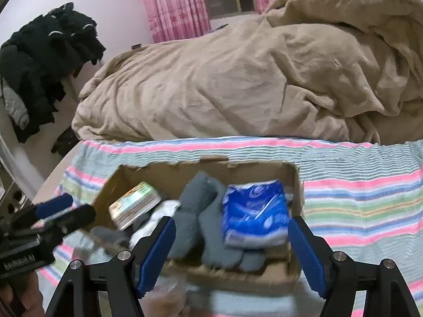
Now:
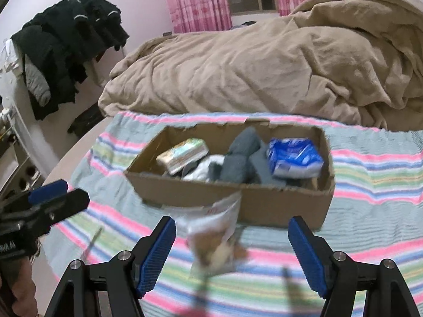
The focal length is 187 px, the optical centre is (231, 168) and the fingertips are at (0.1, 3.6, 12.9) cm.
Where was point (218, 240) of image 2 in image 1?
[170, 312]
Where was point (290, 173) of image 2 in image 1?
[246, 244]
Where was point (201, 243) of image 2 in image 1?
[153, 312]
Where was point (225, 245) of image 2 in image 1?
out of view
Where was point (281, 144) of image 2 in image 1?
[240, 194]
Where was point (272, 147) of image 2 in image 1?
[227, 202]
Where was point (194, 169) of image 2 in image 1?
[146, 221]
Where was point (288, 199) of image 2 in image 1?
[240, 284]
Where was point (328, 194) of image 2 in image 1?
[292, 281]
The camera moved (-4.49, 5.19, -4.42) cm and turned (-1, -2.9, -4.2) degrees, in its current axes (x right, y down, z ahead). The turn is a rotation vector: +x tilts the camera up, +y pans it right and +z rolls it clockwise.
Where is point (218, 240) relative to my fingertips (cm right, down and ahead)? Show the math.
Match in image 1: (170, 312)
Lens distortion: too large to triangulate
Depth by eye ~ 17.0 cm
Right of the camera ~ -1.3 cm
Down from the camera ~ 6.9 cm
From the fingertips = (right, down, depth) - fingertips = (-1.3, 6.9, 17.0) - (0.1, 3.6, 12.9) = (-1.4, 3.3, 4.1) cm
If I closed now, would that point be between the fingertips? no
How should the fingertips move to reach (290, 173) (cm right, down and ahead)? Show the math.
Match in image 1: (246, 244)
Lens distortion: small
Corrected for the turn = (246, 244) rotated by (1, 2.9, 4.2) degrees = (250, 242)
Disparity in y = 242 - 173 = 69 px
Pixels from centre = 242 - 168 = 74 px
Depth = (focal length * move down - pixels from centre * move ahead) / disparity = (187 * 5.19 - 74 * (-4.42)) / 69 = (970.53 - (-327.08)) / 69 = 1297.61 / 69 = 18.8 cm
Right of the camera ~ 6.1 cm
Down from the camera ~ 0.5 cm
From the fingertips = (right, down, depth) - fingertips = (6.1, 0.5, 18.8) - (0.1, 3.6, 12.9) = (6.0, -3.1, 5.9) cm
If I closed now, would that point be between the fingertips? no
